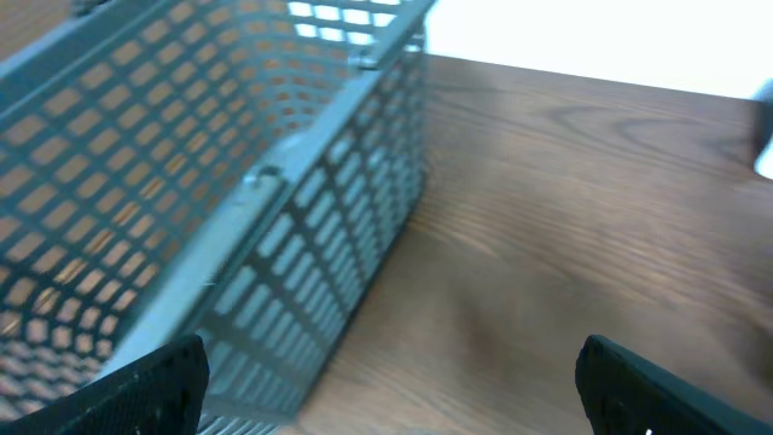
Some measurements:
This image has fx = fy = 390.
Q1. Relative to my fingertips, how far to the side is the basket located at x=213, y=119? (Unit: mm) No need to be exact. Number only. Use signs: + is right.
A1. -209

Q2. tcp to the basket along the approach axis, how far
(Unit: mm) No need to be exact. Number only.
A2. 394

